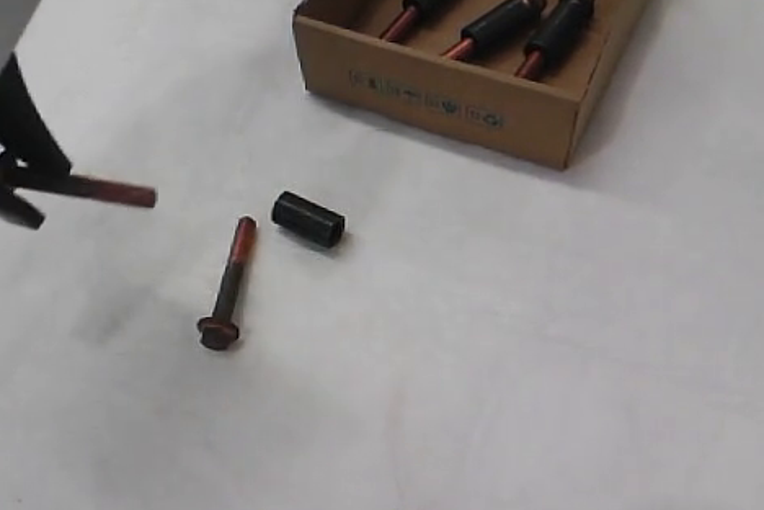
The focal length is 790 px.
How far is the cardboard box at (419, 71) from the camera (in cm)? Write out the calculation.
Physical size ~ 15.3 cm
Edge pixels: (301, 71), (614, 71)
Apparent size = 614 - 301 = 313 px
Depth = focal length * physical size / apparent size = 790 * 15.3 / 313 = 38.6 cm
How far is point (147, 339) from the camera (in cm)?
37.0
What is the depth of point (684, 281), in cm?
34.4
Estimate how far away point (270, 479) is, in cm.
33.4
